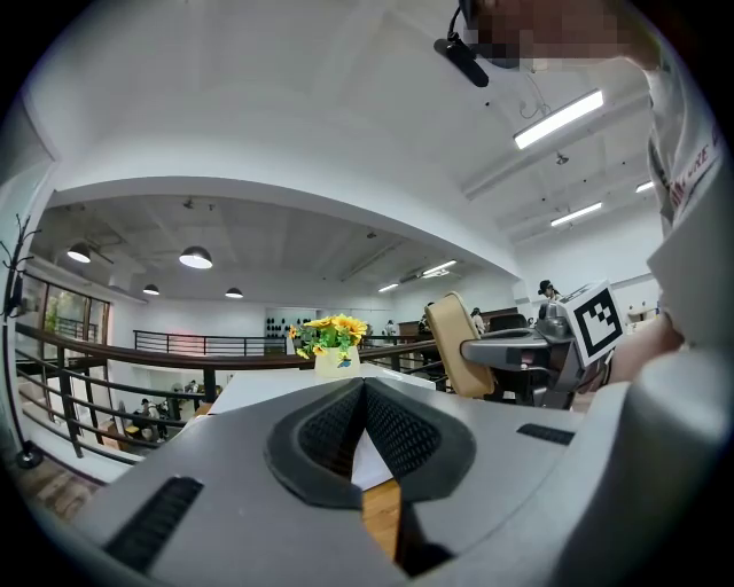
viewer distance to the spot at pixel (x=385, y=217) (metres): 1.53
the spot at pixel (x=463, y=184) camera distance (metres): 2.70
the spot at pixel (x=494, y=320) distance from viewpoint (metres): 1.29
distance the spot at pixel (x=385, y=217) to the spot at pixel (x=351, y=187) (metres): 0.41
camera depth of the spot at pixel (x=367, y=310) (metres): 6.43
